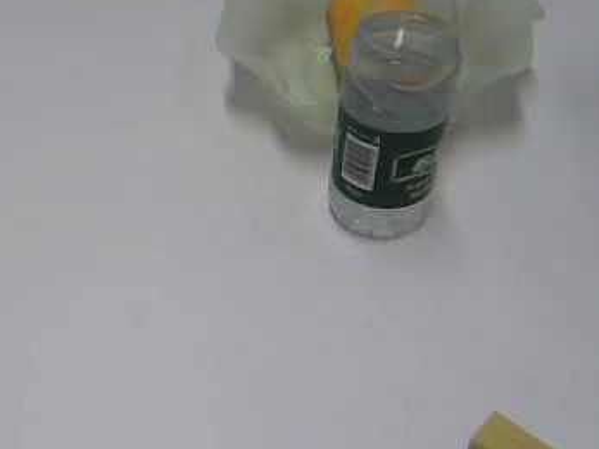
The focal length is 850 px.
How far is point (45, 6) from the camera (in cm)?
67.4
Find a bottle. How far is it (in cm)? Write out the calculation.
Location: (401, 75)
Edge pixels: (347, 68), (455, 91)
Apparent size = √((455 − 347)² + (91 − 68)²) = 110 px
Physical size ≈ 5.5 cm
Depth = focal length × physical size ÷ apparent size = 850 × 5.5 ÷ 110 = 42.5 cm
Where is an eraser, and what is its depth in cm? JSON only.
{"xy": [501, 444], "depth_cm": 39.0}
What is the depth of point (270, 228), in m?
0.502
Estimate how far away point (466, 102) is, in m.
0.574
